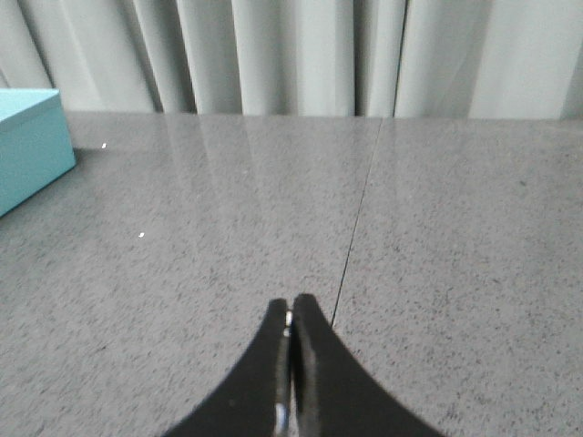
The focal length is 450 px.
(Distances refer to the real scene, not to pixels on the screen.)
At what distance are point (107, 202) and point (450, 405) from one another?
1.389 feet

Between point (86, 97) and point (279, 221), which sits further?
point (86, 97)

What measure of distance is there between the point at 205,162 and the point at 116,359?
1.058ft

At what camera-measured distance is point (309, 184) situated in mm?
531

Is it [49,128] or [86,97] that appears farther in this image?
[86,97]

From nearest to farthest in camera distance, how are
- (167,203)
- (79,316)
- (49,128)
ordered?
(79,316), (167,203), (49,128)

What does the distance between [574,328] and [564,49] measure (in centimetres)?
41.4

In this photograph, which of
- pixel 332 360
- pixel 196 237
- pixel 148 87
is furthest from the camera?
pixel 148 87

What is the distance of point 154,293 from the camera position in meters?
0.391

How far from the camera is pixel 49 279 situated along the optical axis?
1.373 ft

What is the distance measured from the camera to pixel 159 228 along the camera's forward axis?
1.559 feet

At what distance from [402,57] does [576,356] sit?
46.0 cm

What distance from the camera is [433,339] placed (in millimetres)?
324

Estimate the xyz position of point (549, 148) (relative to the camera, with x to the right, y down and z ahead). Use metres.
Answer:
(0.320, -0.073, 0.556)

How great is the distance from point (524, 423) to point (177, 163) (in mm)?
486

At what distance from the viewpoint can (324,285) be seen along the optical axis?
38.1 centimetres

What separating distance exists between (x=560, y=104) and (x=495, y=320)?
1.382 feet

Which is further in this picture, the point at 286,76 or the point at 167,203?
the point at 286,76

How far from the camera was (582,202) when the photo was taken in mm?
454

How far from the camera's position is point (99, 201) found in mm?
537

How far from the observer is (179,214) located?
49.7cm

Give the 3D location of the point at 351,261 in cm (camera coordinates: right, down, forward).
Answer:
(5.6, 4.9, 40.5)

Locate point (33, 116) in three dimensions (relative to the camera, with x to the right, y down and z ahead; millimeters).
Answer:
(-305, -109, 540)
